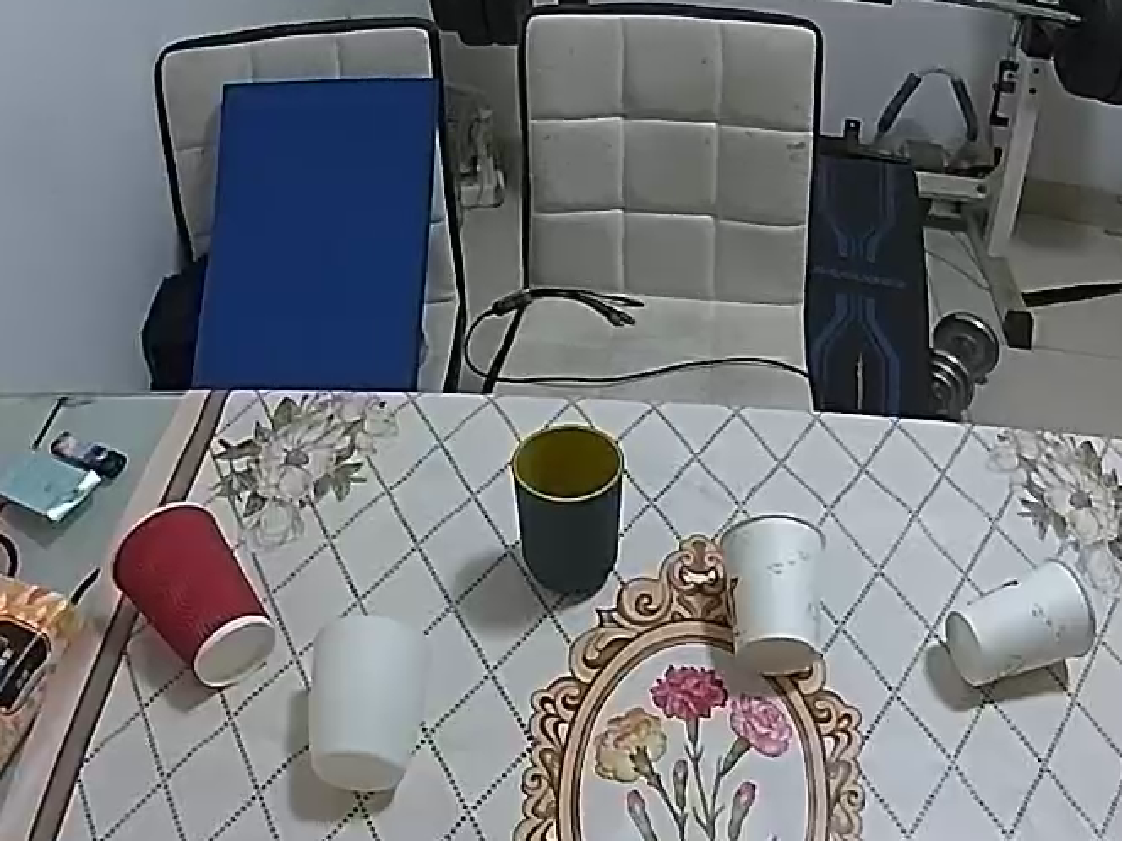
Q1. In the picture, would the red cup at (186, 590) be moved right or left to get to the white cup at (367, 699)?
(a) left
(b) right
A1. b

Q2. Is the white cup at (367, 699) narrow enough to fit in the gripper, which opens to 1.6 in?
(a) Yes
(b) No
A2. b

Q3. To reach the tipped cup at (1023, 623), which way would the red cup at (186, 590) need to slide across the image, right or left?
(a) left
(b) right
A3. b

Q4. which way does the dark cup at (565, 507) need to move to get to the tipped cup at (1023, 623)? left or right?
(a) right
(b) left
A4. a

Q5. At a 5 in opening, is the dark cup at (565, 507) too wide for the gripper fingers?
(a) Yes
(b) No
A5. b

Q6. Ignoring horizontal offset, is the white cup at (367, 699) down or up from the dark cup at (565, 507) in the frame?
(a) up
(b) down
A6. b

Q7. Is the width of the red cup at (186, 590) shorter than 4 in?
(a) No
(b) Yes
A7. b

